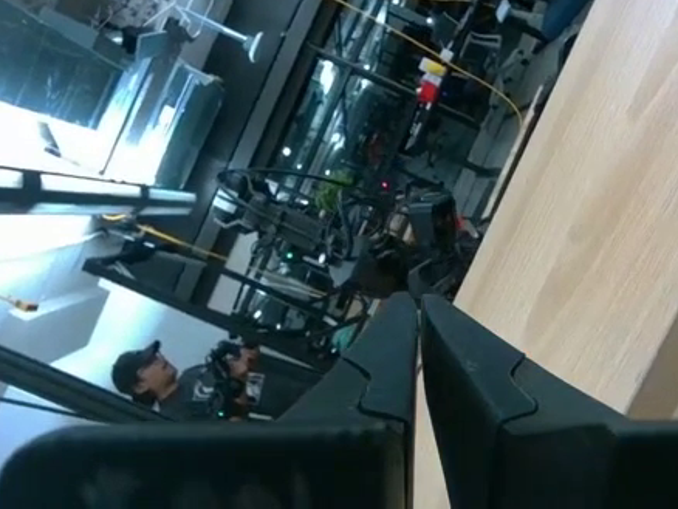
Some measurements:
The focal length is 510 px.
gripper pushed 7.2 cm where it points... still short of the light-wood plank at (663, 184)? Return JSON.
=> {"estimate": false}
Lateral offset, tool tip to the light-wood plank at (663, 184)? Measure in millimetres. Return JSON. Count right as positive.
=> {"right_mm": 76}
